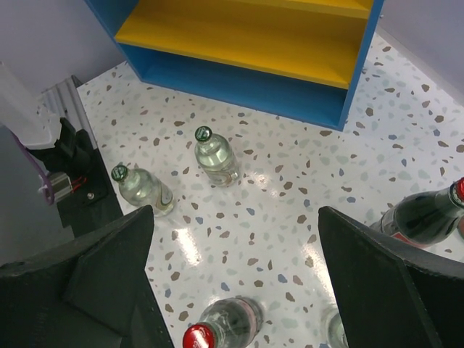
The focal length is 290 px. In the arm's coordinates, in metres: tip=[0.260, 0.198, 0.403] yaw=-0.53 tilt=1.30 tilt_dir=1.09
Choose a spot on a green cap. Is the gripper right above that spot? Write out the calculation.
Green cap: pixel (204, 133)
Where the gripper would land: (273, 278)
Error right in the picture ≈ -0.087 m
Error up in the picture ≈ 0.196 m
Picture right, in the arm's axes = (cos(yaw), sin(yaw)) = (cos(-0.53), sin(-0.53)) = (0.863, -0.506)
Picture up, in the arm's axes = (-sin(yaw), cos(yaw)) = (0.506, 0.863)
Move = error right * picture right + error up * picture up = -0.087 * (0.863, -0.506) + 0.196 * (0.506, 0.863) = (0.024, 0.213) m
New position = tip + move = (0.260, 0.198) + (0.024, 0.213) = (0.284, 0.411) m
Distance to move = sqrt(0.024^2 + 0.213^2) = 0.214 m
Lined up (within 0.02 m)? 0.214 >= 0.02, so no
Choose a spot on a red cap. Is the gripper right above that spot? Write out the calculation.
Red cap: pixel (199, 336)
Where the gripper would land: (273, 278)
Error right in the picture ≈ -0.049 m
Error up in the picture ≈ -0.068 m
Picture right, in the arm's axes = (cos(yaw), sin(yaw)) = (cos(-0.53), sin(-0.53)) = (0.863, -0.506)
Picture up, in the arm's axes = (-sin(yaw), cos(yaw)) = (0.506, 0.863)
Move = error right * picture right + error up * picture up = -0.049 * (0.863, -0.506) + (-0.068) * (0.506, 0.863) = (-0.077, -0.034) m
New position = tip + move = (0.260, 0.198) + (-0.077, -0.034) = (0.183, 0.164) m
Distance to move = sqrt((-0.077)^2 + (-0.034)^2) = 0.084 m
Lined up (within 0.02 m)? 0.084 >= 0.02, so no
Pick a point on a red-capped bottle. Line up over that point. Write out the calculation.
Red-capped bottle: pixel (424, 217)
Where the gripper would land: (273, 278)
Error right in the picture ≈ 0.173 m
Error up in the picture ≈ 0.041 m
Picture right, in the arm's axes = (cos(yaw), sin(yaw)) = (cos(-0.53), sin(-0.53)) = (0.863, -0.506)
Picture up, in the arm's axes = (-sin(yaw), cos(yaw)) = (0.506, 0.863)
Move = error right * picture right + error up * picture up = 0.173 * (0.863, -0.506) + 0.041 * (0.506, 0.863) = (0.170, -0.052) m
New position = tip + move = (0.260, 0.198) + (0.170, -0.052) = (0.430, 0.146) m
Distance to move = sqrt(0.170^2 + (-0.052)^2) = 0.178 m
Lined up to begin with (within 0.02 m)? 0.178 >= 0.02, so no
